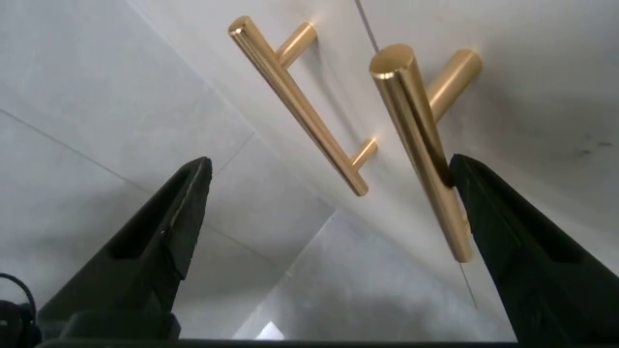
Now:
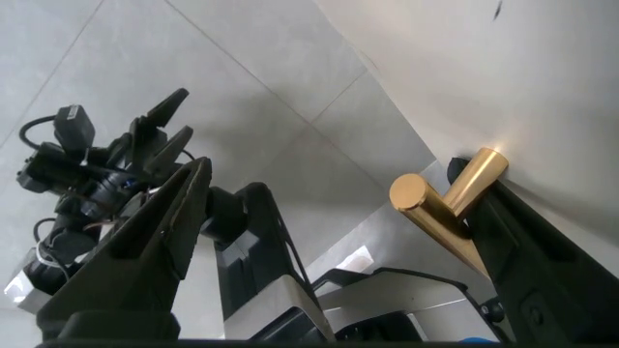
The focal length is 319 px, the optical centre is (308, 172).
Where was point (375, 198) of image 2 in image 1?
[270, 276]
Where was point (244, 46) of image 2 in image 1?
[89, 138]
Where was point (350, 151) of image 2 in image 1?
[235, 232]
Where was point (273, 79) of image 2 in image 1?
[132, 170]
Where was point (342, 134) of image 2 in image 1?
[223, 217]
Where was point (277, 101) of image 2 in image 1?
[140, 192]
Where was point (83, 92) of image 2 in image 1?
out of view
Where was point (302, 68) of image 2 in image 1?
[166, 155]
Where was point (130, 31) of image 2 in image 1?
out of view
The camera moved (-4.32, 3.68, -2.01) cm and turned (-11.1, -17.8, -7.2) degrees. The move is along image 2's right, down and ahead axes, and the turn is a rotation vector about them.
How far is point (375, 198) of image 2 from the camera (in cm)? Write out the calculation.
Same point in image 1: (270, 276)
Lens distortion: small
With the camera's turn undone = (270, 276) rotated by (11.1, 17.8, 7.2) degrees = (361, 212)
Parallax in x = 361 − 375 = -14 px
Pixels from centre = 361 − 308 = 53 px
Depth = (focal length × move right − pixels from centre × move ahead) ÷ parallax = (319 × (-4.32) − 53 × (-2.01)) ÷ (-14) = (-1378.08 − (-106.53)) ÷ (-14) = -1271.55 ÷ (-14) = 90.8 cm
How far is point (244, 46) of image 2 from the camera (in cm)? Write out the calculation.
Same point in image 1: (89, 138)
Lens distortion: small
With the camera's turn undone = (89, 138) rotated by (11.1, 17.8, 7.2) degrees = (215, 64)
Parallax in x = 215 − 244 = -29 px
Pixels from centre = 215 − 308 = -93 px
Depth = (focal length × move right − pixels from centre × move ahead) ÷ parallax = (319 × (-4.32) − (-93) × (-2.01)) ÷ (-29) = (-1378.08 − 186.93) ÷ (-29) = -1565.01 ÷ (-29) = 54.0 cm
